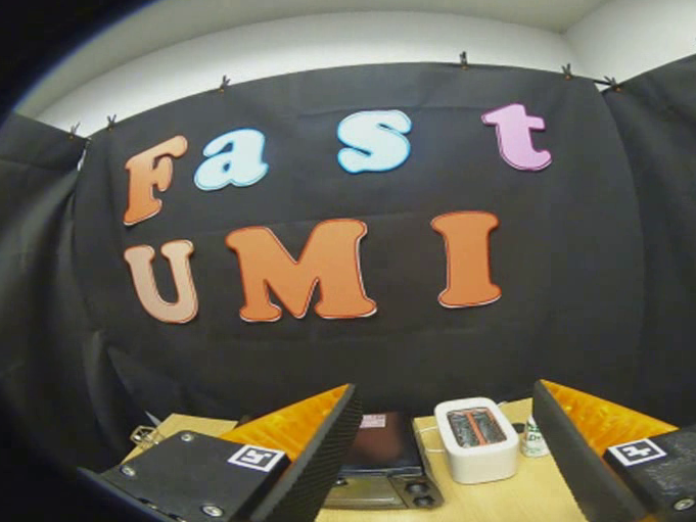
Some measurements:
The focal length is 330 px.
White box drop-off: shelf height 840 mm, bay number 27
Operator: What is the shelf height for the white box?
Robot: 840 mm
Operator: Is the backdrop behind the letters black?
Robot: Yes, the backdrop is black.
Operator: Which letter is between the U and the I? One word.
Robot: M
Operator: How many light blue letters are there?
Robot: There are two light blue letters.
Operator: Any idea how far the spot at (385, 470) is from the spot at (477, 439)? (in centimetres)
Robot: approx. 19.6cm
